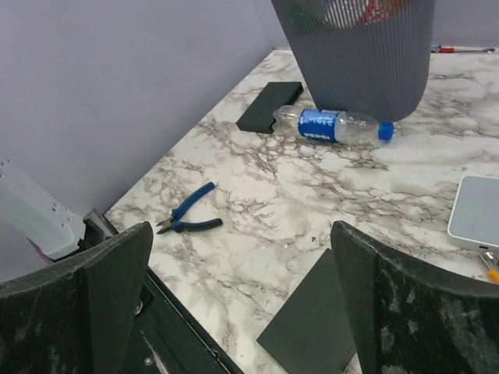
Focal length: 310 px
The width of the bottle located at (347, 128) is 2.2 inches.
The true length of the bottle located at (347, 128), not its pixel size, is 8.9 inches.
